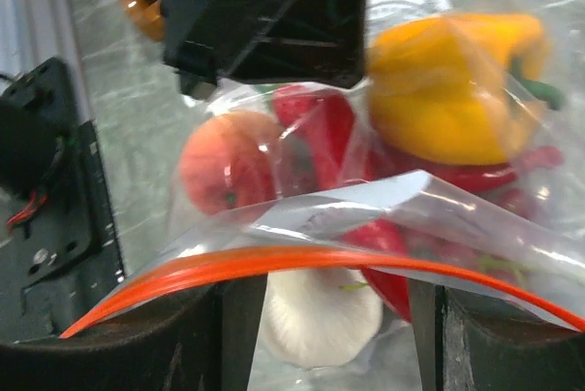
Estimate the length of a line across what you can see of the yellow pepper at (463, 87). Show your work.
Real size ≈ 6.4 cm
Opposite edges: (463, 15), (463, 164)
Size in pixels = 164 − 15 = 149 px
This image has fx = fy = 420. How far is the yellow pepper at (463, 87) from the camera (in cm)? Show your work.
Depth = focal length × real size / size in pixels = 420 × 6.4 / 149 = 18.0 cm
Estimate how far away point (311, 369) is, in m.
0.230
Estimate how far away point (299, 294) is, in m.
0.204
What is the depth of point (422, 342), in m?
0.119
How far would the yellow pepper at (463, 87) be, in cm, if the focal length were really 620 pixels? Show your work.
Depth = focal length × real size / size in pixels = 620 × 6.4 / 149 = 26.6 cm
